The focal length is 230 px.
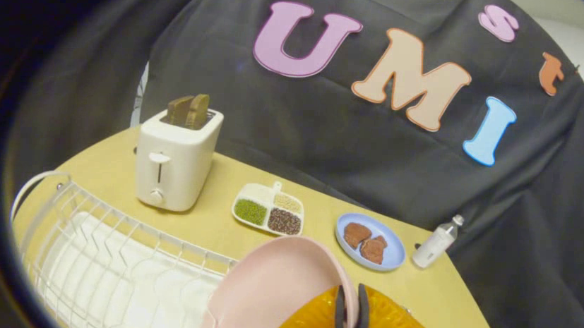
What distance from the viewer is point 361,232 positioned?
1.836 feet

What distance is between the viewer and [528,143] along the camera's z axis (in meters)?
0.604

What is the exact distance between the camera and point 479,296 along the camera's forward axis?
624 mm

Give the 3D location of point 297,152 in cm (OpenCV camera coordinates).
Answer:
(1.9, -4.9, 82.2)

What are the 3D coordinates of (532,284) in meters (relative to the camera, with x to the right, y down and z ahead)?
(0.948, 0.536, 0.410)

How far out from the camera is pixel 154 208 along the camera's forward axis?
16.65 inches

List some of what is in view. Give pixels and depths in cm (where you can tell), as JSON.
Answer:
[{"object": "white wire dish rack", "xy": [108, 274]}, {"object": "pink plate", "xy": [263, 288]}, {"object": "wooden table", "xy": [320, 217], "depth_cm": 59.4}]

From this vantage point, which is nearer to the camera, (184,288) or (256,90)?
(184,288)

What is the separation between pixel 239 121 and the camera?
809mm

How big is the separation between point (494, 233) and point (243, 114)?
4.146ft

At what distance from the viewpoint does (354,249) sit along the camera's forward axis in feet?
1.601

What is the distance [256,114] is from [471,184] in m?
0.884

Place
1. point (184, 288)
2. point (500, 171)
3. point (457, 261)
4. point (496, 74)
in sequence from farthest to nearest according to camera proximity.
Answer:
point (457, 261)
point (500, 171)
point (496, 74)
point (184, 288)

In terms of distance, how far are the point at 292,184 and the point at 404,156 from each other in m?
0.415

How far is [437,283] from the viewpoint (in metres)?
0.445

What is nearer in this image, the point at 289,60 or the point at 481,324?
the point at 481,324

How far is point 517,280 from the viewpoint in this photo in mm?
492

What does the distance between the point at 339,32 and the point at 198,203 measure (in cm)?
70.7
